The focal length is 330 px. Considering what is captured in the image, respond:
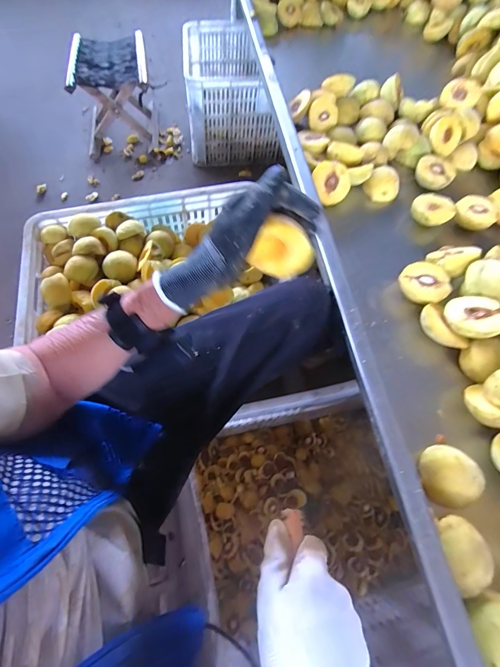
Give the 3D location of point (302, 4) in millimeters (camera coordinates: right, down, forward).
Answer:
(135, -866, 816)

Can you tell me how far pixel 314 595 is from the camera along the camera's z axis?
0.263 metres

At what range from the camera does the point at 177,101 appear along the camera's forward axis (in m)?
1.234

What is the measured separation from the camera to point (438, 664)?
43.0 centimetres

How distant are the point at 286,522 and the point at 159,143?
1267 mm

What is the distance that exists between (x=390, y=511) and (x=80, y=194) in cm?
121.3

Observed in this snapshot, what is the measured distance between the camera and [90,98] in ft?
3.813

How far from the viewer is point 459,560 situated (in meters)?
0.339

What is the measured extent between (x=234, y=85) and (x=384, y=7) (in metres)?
0.468

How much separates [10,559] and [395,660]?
0.482 m

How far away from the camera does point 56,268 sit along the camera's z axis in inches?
25.05

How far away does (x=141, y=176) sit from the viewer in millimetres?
1084

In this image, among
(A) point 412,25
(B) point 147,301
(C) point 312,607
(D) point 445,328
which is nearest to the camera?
(C) point 312,607

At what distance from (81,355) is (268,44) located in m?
0.902

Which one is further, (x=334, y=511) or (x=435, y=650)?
(x=334, y=511)

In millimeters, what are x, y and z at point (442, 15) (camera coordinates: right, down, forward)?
(494, -828, 840)

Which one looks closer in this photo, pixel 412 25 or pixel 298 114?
pixel 298 114

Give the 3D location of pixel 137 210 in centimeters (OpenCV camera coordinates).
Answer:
(-26.1, -28.4, 71.5)

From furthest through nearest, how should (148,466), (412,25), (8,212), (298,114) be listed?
(8,212), (412,25), (298,114), (148,466)

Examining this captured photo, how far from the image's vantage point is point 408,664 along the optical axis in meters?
0.438

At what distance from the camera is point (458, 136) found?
62.1 cm

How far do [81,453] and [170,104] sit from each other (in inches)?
54.64

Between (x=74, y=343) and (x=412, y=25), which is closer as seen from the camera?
(x=74, y=343)
